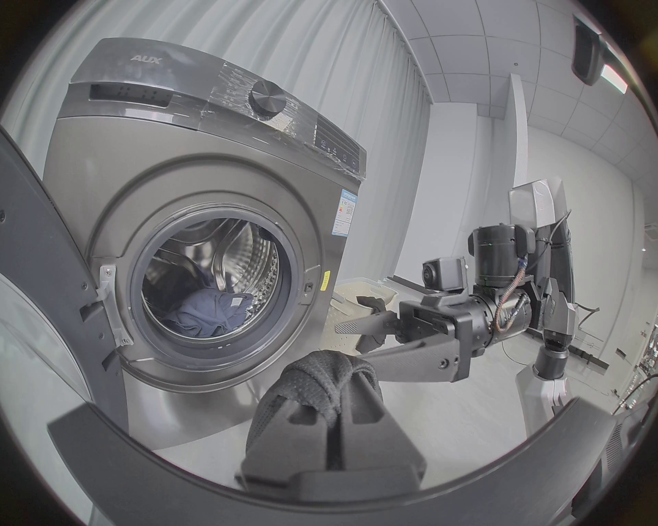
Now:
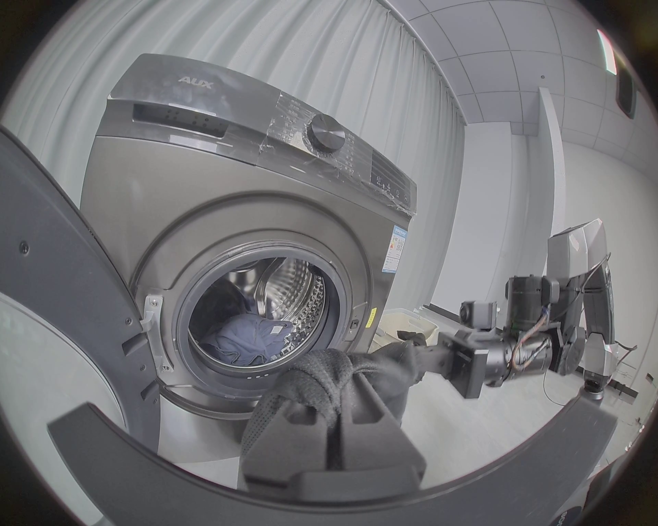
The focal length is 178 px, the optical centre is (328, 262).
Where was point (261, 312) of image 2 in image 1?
[221, 287]
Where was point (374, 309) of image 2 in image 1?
[328, 272]
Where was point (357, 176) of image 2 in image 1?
[300, 139]
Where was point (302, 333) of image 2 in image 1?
[263, 303]
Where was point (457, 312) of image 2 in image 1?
[420, 281]
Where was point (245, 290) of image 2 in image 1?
[202, 265]
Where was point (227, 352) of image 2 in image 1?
[188, 327]
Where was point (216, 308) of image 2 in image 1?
[176, 286]
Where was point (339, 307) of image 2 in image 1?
[290, 269]
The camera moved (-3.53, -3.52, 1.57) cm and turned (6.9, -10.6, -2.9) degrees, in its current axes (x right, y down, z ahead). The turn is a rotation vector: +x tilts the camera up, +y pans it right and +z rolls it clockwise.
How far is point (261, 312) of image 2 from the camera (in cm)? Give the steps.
In image 1: (221, 287)
Lens distortion: too large to triangulate
Depth ≈ 57.9 cm
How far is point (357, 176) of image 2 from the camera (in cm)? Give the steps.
In image 1: (300, 139)
Lens distortion: too large to triangulate
Depth ≈ 28.1 cm
